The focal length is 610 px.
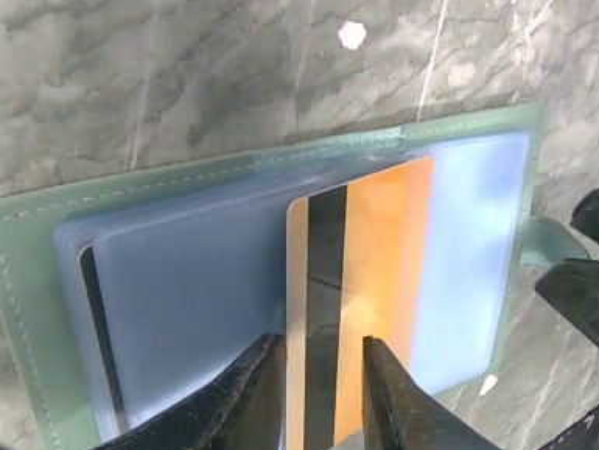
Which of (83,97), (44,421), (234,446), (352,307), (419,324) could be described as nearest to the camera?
(234,446)

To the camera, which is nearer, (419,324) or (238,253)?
(238,253)

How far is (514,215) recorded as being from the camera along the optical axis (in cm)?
20.6

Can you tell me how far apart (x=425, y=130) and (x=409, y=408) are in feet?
0.322

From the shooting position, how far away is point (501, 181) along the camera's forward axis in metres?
0.195

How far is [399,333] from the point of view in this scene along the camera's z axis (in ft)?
0.614

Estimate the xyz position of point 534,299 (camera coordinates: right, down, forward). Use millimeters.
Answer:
(94, 30, 237)

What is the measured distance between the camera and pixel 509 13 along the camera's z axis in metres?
0.173

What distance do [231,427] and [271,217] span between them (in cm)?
6.8

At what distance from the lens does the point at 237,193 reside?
0.144 meters

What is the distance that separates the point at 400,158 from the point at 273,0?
55 mm

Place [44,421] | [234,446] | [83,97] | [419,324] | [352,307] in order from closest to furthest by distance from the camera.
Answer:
[234,446], [83,97], [44,421], [352,307], [419,324]

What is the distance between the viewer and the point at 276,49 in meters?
0.140

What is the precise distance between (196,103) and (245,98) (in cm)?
1.1

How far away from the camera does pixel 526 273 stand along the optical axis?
0.744ft

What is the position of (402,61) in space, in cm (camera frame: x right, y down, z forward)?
(2.7, -4.2, 15.9)

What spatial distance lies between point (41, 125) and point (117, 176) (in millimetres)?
18

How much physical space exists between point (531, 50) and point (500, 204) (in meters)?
0.049

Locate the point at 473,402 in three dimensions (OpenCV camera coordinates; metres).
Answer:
(0.072, 0.073, 0.243)

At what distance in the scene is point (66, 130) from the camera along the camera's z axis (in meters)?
0.124

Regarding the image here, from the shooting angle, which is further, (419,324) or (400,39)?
(419,324)

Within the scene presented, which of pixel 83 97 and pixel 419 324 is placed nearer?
pixel 83 97

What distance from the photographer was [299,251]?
5.72 inches
